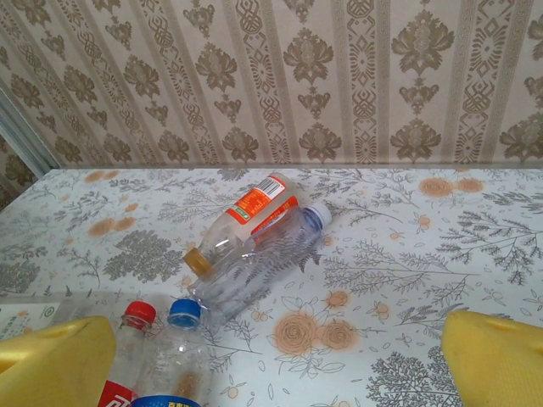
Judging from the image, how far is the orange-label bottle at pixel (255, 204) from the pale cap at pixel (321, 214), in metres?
0.078m.
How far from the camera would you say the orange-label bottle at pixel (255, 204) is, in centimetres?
39.4cm.
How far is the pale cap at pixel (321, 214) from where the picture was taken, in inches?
15.3in.
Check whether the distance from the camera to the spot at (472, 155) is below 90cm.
Yes.
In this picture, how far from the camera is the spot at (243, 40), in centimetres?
45.6cm.
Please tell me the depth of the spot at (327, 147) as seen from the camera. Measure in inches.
21.0in.
